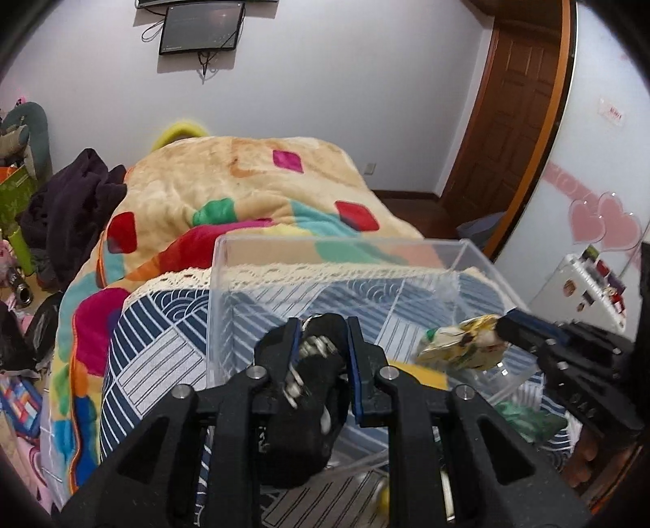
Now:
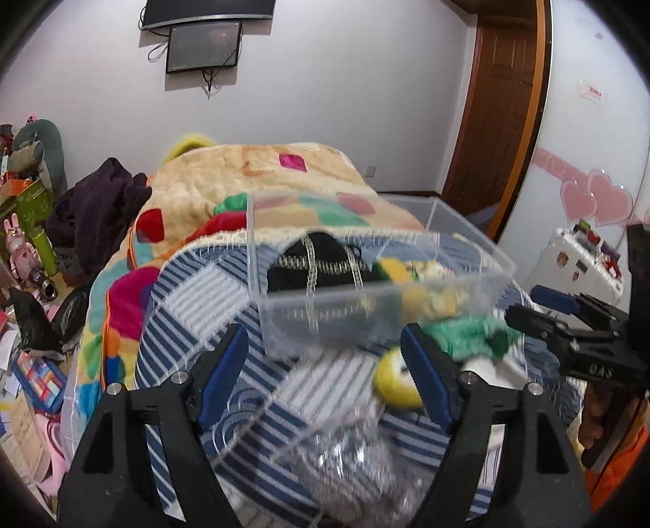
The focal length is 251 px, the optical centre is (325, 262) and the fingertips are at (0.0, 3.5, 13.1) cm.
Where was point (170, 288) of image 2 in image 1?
[126, 356]
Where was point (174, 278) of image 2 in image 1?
[129, 337]
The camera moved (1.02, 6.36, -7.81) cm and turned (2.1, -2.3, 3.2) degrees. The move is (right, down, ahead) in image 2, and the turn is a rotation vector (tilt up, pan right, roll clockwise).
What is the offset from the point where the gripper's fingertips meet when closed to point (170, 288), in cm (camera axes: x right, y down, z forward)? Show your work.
In image 1: (126, 356)
Lens distortion: too large to triangulate
Depth by eye ≈ 22.6 cm
Right of the camera ≈ -16.4 cm
Down from the camera ≈ 2.7 cm
Offset = (right, down, depth) - fingertips = (-16.4, 2.7, 22.6) - (0.0, 3.5, 13.1) = (-16.4, -0.8, 9.5) cm
Between the fingers? no
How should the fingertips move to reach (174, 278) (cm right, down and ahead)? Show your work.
In image 1: (129, 337)
Lens distortion: too large to triangulate
Depth by eye ≈ 23.9 cm
Right of the camera ≈ -16.7 cm
Down from the camera ≈ 1.7 cm
Offset = (right, down, depth) - fingertips = (-16.7, 1.7, 23.9) - (0.0, 3.5, 13.1) = (-16.7, -1.8, 10.8) cm
Between the fingers? no
